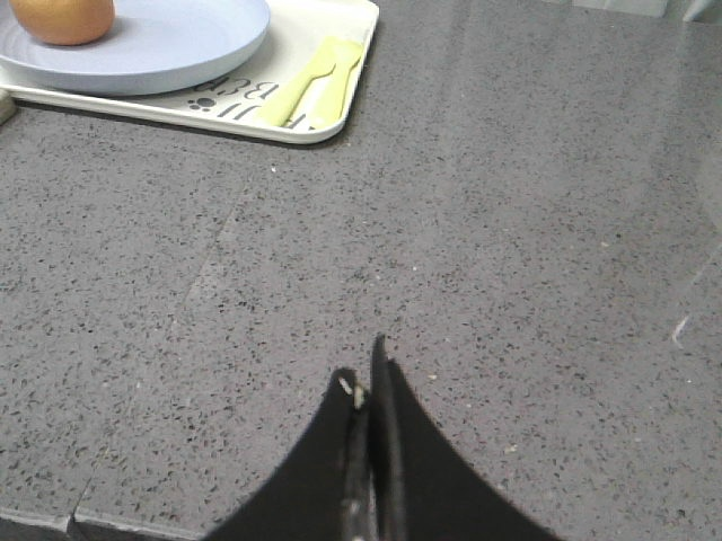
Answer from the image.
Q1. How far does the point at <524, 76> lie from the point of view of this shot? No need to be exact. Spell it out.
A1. Four hundred ninety-six millimetres.

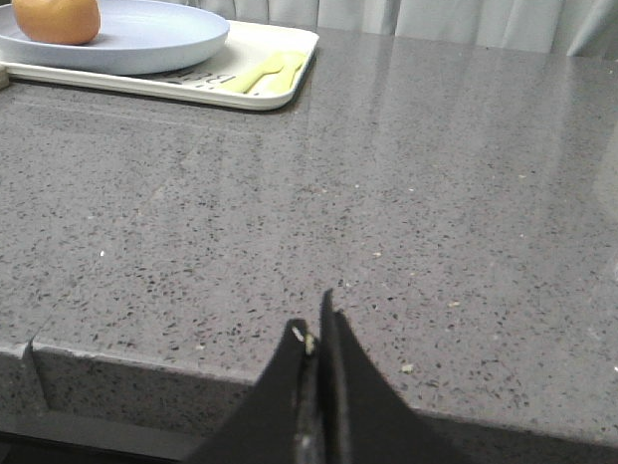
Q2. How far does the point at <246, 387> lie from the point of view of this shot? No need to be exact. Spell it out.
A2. One hundred seventy-eight millimetres.

